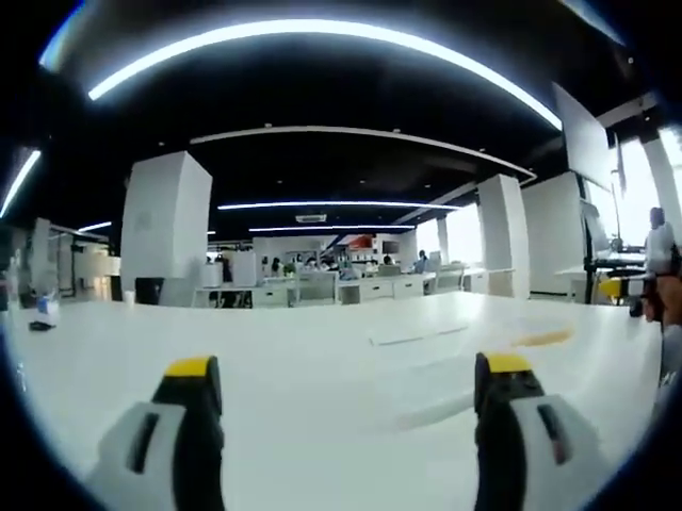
depth of the surface at <534, 227> ... 3.7 meters
the surface at <165, 259> observed depth ... 2.1 meters
less depth (the surface at <233, 391> vs the surface at <197, 89>) ... the surface at <233, 391>
